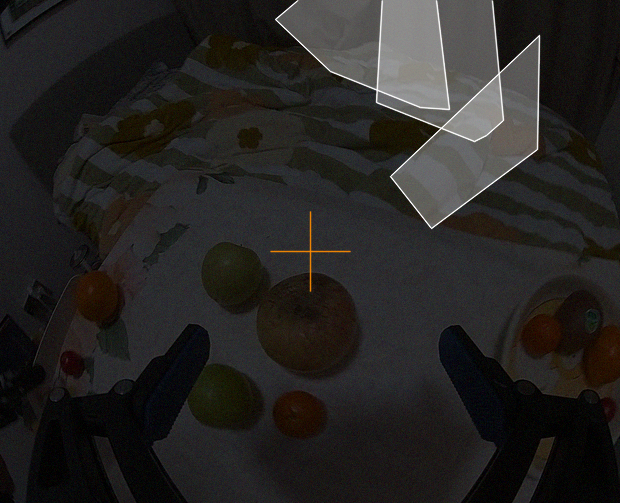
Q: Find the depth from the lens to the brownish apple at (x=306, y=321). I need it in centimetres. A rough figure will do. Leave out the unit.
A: 17
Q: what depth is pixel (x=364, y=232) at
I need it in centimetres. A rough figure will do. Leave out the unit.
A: 27
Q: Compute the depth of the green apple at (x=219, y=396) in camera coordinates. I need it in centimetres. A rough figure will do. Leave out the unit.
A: 16
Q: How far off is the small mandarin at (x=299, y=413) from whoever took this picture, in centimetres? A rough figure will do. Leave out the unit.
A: 17
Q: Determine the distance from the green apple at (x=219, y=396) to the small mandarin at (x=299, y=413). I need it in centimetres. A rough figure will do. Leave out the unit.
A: 6
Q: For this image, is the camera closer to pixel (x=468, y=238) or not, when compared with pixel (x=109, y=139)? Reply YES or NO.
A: YES
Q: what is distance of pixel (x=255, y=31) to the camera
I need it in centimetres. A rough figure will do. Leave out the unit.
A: 102
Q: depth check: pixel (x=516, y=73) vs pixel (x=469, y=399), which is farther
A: pixel (x=516, y=73)
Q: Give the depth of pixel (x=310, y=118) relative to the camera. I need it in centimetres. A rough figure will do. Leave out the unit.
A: 64
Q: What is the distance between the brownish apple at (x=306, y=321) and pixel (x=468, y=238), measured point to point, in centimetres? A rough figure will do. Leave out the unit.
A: 20
